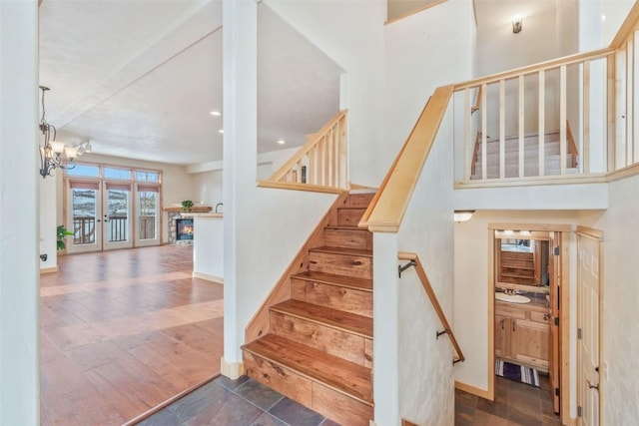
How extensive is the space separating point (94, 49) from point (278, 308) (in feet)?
10.3

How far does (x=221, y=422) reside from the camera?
166 centimetres

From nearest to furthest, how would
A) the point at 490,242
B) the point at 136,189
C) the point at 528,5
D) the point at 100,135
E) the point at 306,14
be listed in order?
the point at 306,14, the point at 490,242, the point at 528,5, the point at 100,135, the point at 136,189

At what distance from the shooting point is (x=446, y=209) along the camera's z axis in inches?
95.5

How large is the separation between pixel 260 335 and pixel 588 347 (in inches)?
116

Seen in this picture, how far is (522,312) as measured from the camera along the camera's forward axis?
470cm

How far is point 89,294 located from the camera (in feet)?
13.1

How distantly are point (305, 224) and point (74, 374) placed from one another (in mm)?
2061

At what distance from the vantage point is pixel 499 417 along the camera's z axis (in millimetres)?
3258

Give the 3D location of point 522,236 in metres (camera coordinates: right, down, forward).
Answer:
(2.93, 0.35, 4.13)

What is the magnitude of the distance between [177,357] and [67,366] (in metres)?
0.76

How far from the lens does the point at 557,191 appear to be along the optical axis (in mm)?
2195

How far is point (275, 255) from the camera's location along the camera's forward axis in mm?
2463

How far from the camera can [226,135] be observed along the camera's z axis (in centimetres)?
212

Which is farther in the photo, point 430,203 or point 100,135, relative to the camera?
point 100,135

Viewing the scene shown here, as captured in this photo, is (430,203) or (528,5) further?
(528,5)

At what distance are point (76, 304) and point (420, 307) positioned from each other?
4.08 meters

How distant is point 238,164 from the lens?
6.92 feet

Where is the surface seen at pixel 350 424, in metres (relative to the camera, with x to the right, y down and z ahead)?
(0.18, 1.22, 1.66)

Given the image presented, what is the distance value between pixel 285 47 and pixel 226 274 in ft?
7.66

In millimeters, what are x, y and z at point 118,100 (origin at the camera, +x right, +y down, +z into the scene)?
(-2969, -1665, 4230)

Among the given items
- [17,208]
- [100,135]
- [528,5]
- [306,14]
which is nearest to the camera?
[17,208]

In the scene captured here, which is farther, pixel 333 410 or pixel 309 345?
pixel 309 345
